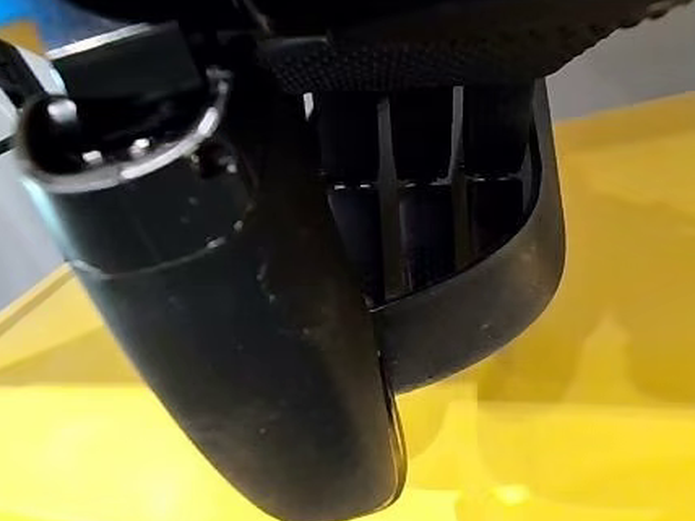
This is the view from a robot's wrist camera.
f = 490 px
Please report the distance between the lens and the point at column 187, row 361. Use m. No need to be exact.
0.07 metres.
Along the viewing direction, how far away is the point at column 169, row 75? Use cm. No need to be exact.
6 centimetres.
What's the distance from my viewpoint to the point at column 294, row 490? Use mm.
82 millimetres.
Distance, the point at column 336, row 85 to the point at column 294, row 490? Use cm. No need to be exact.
6 centimetres.
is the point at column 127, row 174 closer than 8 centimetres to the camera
Yes.
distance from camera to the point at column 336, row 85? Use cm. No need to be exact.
6 centimetres.
